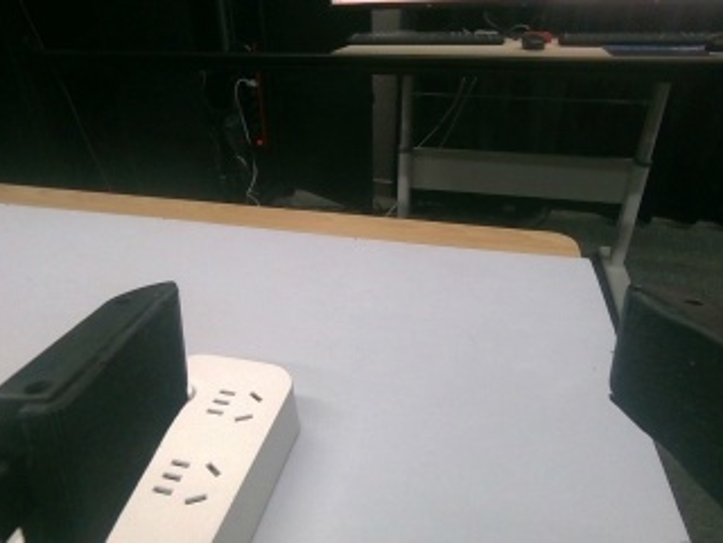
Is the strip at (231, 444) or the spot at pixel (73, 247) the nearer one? the strip at (231, 444)
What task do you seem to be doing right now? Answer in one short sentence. I seem to be reaching to grasp a white power strip with my gripper.
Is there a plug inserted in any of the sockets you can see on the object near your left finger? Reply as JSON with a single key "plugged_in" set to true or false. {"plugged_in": false}
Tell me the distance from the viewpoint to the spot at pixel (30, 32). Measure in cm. 109.3 cm
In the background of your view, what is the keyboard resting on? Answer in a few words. A desk with metal legs
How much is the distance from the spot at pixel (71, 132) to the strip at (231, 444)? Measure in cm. 133.8 cm
